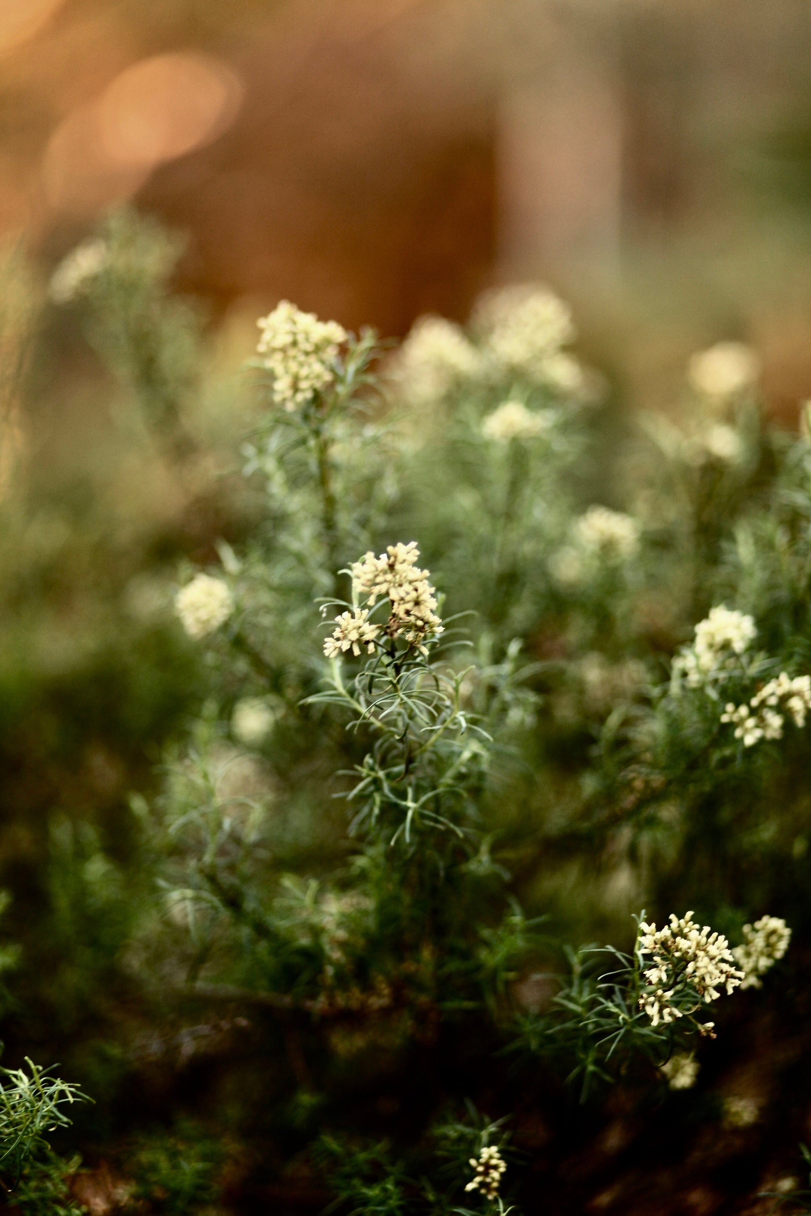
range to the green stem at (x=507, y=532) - 39.5 centimetres.
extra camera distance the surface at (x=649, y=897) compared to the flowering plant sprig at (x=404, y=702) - 10.0 centimetres.
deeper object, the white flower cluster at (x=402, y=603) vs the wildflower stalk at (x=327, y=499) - The wildflower stalk.
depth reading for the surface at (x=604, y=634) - 42.1 centimetres.
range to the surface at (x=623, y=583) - 40.7 centimetres.
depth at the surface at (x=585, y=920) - 38.8 centimetres.
